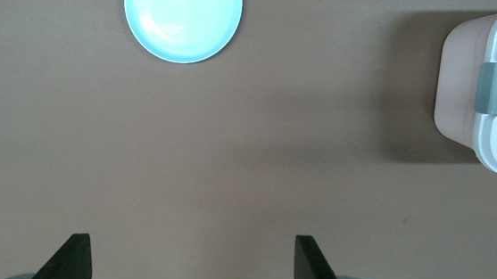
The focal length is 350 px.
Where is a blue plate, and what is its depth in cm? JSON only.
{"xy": [183, 1], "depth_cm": 55.5}
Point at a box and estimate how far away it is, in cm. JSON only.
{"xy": [472, 94], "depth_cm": 47.4}
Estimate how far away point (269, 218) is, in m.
0.632
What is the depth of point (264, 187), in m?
0.621
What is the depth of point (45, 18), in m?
0.566
